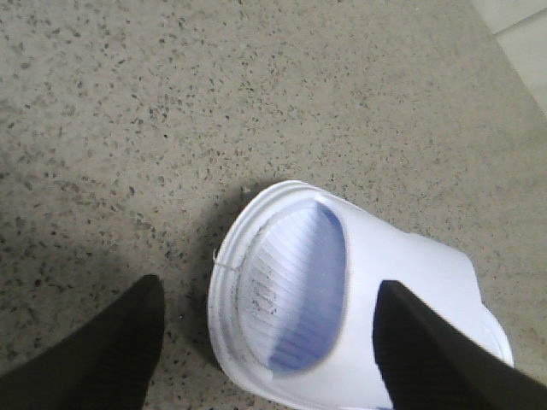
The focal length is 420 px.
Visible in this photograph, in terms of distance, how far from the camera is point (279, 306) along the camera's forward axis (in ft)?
0.583

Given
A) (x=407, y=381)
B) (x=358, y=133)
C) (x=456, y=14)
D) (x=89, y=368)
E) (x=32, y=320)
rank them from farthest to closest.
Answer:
(x=456, y=14) > (x=358, y=133) > (x=32, y=320) > (x=407, y=381) > (x=89, y=368)

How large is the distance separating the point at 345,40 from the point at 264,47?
0.075m

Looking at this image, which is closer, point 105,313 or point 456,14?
point 105,313

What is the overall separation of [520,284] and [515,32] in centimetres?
26.5

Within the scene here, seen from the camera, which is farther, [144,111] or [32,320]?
[144,111]

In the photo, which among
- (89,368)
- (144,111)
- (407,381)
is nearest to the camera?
(89,368)

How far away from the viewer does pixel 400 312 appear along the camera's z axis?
0.321ft

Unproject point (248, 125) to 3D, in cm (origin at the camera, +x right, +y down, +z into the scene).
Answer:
(-1.3, -3.1, 20.8)

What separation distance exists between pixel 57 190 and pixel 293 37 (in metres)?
0.156

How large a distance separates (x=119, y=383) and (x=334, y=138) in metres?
0.193

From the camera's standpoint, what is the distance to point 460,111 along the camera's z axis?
0.367 m

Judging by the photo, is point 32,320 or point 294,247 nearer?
point 32,320

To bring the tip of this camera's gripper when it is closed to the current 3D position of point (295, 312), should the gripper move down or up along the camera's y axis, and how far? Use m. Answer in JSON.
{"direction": "down", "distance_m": 0.020}

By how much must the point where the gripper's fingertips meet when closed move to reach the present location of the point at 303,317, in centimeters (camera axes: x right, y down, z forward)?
(1.3, 2.2, 6.3)

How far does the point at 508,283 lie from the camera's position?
0.366 meters

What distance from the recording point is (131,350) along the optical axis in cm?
8.6

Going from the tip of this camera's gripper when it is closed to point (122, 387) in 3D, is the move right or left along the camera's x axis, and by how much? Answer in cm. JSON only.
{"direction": "left", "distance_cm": 2.9}

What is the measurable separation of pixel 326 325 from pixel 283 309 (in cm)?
1.9

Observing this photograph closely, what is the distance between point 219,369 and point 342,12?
228 mm

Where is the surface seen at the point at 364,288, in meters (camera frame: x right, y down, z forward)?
(0.037, 0.041, 0.175)

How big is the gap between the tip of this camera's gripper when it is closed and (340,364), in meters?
0.061

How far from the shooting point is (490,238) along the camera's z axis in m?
0.359

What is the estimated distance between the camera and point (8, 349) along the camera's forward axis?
0.129 meters

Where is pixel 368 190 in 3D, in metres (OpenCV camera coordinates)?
(0.059, 0.001, 0.261)

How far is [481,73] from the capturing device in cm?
41.5

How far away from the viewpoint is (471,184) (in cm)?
35.5
